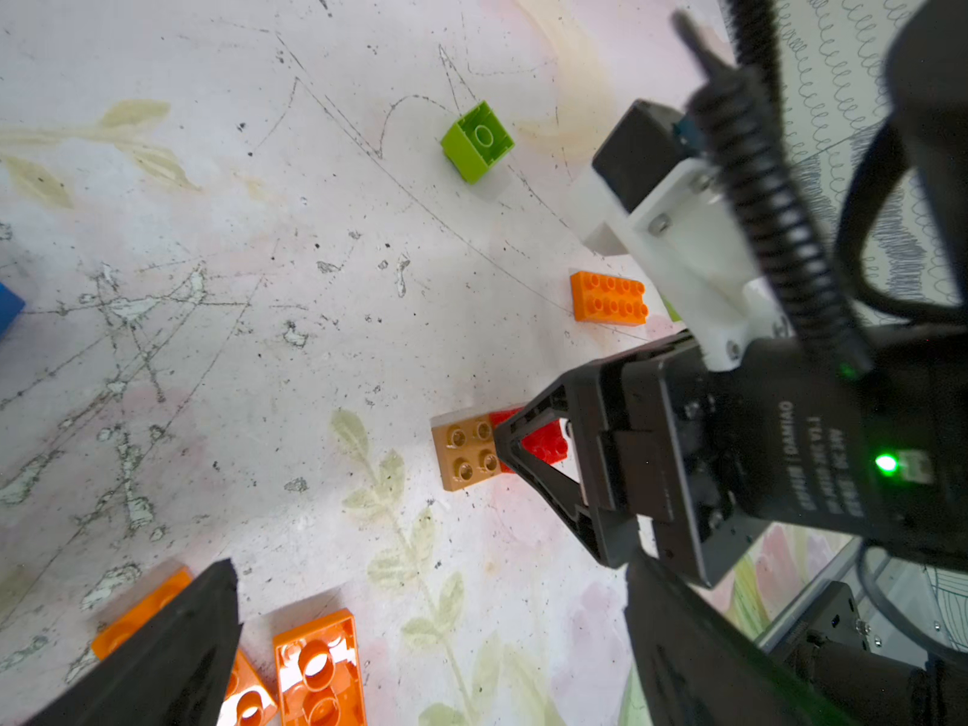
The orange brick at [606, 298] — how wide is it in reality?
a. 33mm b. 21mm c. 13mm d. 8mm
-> a.
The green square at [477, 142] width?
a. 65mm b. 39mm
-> b.
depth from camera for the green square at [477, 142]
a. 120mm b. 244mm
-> b.
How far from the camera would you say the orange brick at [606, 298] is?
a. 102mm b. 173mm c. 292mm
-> c.
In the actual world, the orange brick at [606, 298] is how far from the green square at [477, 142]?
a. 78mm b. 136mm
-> b.
